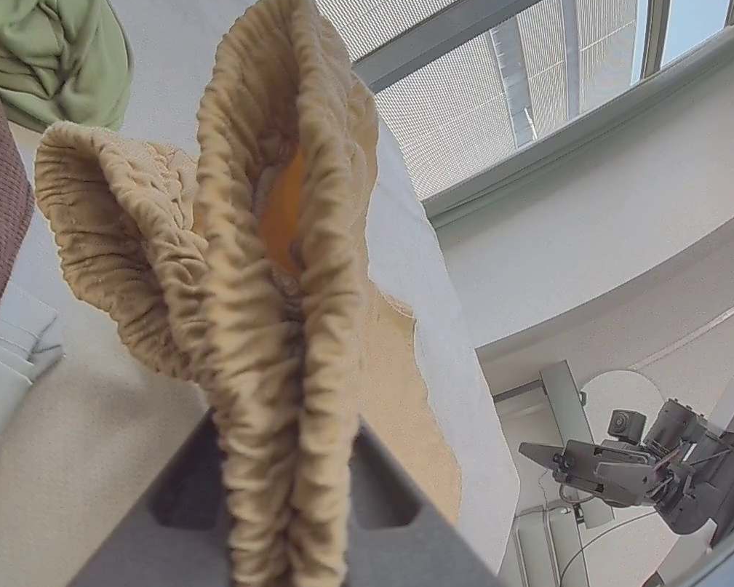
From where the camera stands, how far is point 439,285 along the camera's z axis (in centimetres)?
98.9

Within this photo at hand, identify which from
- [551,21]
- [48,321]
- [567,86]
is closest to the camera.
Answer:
[48,321]

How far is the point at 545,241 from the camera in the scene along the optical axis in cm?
207.3

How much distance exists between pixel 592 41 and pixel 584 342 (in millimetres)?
1868

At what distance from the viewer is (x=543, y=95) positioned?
179.2 centimetres

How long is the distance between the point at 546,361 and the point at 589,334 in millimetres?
338

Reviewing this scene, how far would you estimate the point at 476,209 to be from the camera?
2195mm

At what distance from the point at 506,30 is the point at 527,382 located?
2.132 meters

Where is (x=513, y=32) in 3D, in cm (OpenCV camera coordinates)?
(69.3, -105.7, 136.0)

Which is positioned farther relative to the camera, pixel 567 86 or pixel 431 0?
pixel 567 86

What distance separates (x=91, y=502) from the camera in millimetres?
107

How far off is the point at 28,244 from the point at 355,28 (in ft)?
4.874

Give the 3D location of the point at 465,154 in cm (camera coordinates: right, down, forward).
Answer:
(57.7, -75.1, 204.6)

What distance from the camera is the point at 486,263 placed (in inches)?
86.32

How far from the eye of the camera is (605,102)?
2004 mm

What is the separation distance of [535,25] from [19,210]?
74.68 inches

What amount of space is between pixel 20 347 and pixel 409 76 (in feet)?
5.383

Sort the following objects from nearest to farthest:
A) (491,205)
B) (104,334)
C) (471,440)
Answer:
1. (104,334)
2. (471,440)
3. (491,205)

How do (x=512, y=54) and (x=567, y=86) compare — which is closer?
(x=512, y=54)

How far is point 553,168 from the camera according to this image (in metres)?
2.042

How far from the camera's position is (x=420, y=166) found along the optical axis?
6.621 feet

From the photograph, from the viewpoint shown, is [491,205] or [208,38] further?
[491,205]

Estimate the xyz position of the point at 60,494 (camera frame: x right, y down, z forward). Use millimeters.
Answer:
(-95, 76, 98)
